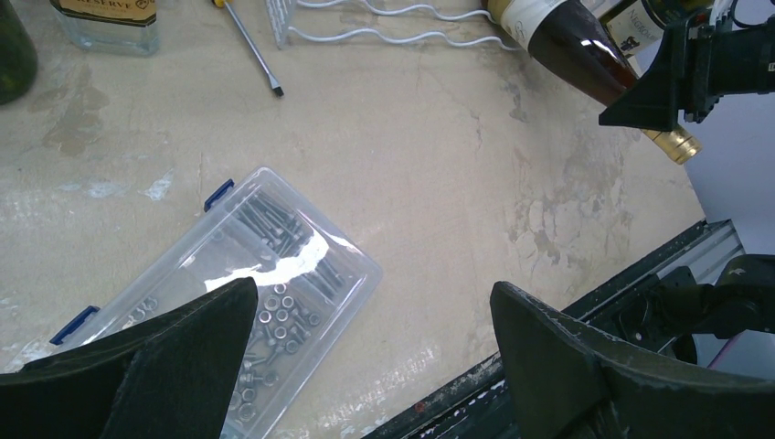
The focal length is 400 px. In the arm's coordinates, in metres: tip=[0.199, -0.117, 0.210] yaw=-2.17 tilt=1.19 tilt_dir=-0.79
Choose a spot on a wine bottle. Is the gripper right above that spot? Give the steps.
Wine bottle: at (553, 26)
Going straight down, the gripper lands at: (280, 316)
Offset right in the picture ≈ 0.268 m
Offset up in the picture ≈ 0.329 m
Picture right, in the arm's axes = (cos(yaw), sin(yaw)) = (cos(-2.17), sin(-2.17)) = (-0.564, -0.826)
Picture up, in the arm's axes = (-sin(yaw), cos(yaw)) = (0.826, -0.564)
Move = offset right * picture right + offset up * picture up = 0.268 * (-0.564, -0.826) + 0.329 * (0.826, -0.564) = (0.121, -0.407) m
Target = tip + move = (0.199, -0.117) + (0.121, -0.407) = (0.320, -0.524) m
Distance to move = sqrt(0.121^2 + (-0.407)^2) = 0.425 m
Lined up (within 0.02 m)? 0.425 >= 0.02, so no
